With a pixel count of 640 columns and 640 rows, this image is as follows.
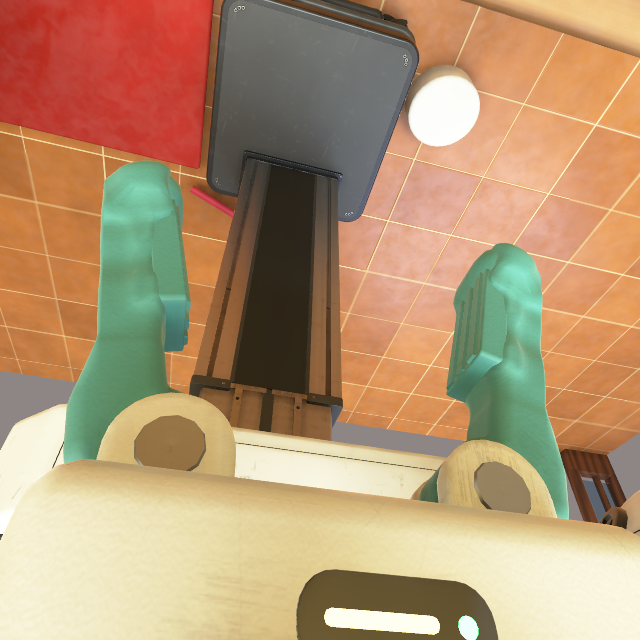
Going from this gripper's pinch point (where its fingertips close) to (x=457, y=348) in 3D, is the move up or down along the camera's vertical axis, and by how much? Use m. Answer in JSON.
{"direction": "down", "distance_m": 0.027}

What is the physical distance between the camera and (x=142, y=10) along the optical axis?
1.101 metres

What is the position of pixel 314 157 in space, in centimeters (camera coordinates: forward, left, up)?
(111.3, 1.3, 38.2)

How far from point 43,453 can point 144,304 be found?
27.5 centimetres

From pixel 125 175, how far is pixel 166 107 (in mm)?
1326

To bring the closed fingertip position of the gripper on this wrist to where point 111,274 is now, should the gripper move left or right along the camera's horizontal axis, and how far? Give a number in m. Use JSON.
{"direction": "left", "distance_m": 0.041}

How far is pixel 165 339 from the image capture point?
9.2 centimetres

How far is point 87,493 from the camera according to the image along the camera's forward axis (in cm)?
4.4

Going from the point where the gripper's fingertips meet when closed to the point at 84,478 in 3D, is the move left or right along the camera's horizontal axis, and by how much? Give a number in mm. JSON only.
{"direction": "left", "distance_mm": 25}

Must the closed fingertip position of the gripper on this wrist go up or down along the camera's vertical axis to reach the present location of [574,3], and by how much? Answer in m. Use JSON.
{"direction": "up", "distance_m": 0.223}

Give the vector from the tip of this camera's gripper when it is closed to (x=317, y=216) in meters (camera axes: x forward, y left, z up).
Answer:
(0.888, 0.008, 0.200)

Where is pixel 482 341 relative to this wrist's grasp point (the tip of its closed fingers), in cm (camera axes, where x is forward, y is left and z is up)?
(-2.5, -3.0, -2.5)

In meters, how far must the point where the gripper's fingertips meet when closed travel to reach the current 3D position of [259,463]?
0.243

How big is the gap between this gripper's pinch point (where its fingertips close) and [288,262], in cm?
76.8

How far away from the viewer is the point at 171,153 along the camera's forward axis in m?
1.344

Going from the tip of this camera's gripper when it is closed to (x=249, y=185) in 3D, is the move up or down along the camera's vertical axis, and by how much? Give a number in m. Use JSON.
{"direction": "up", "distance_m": 0.273}

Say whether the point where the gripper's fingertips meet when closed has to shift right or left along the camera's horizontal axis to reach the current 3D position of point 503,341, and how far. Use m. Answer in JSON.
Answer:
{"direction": "right", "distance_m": 0.035}

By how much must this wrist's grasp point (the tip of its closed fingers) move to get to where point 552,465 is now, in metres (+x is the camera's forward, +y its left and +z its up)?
(-0.040, -0.037, -0.046)

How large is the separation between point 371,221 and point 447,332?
0.633 meters

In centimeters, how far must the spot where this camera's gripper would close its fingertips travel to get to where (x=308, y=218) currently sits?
89.5
